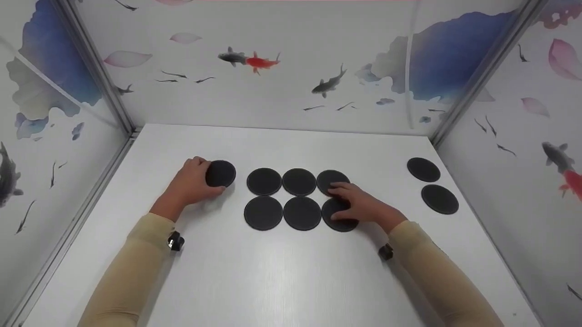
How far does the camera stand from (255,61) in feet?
2.52

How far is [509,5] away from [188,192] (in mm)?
995

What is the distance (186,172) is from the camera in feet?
2.04

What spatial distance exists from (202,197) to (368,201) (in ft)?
1.39

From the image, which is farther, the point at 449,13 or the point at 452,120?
the point at 452,120

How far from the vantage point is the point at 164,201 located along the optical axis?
55.4 cm

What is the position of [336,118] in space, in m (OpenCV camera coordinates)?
(0.191, -0.171, 0.921)

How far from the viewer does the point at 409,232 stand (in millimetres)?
550

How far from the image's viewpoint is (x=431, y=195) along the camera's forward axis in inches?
30.16

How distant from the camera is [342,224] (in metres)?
0.68

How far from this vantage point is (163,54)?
73.5 centimetres

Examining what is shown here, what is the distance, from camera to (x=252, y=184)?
75.2cm

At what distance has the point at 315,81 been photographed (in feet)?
2.67

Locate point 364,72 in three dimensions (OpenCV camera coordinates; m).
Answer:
(0.256, -0.298, 0.795)

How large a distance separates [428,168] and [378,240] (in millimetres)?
366

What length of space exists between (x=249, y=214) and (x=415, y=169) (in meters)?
0.59

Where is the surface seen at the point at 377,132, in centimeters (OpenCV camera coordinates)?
(36.5, -12.3, 96.9)

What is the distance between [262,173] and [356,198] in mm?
306

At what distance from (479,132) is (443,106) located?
0.516 feet

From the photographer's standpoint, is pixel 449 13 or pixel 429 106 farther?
pixel 429 106
